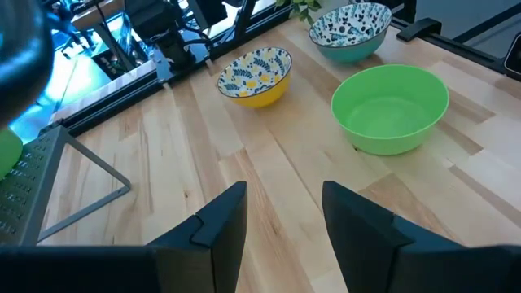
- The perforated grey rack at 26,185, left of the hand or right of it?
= left
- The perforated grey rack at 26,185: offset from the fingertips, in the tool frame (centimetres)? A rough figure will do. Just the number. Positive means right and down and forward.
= (-25, 7, 14)
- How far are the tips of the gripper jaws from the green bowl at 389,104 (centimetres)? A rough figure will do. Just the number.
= 29
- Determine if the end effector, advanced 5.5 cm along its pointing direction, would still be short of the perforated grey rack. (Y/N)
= Y.
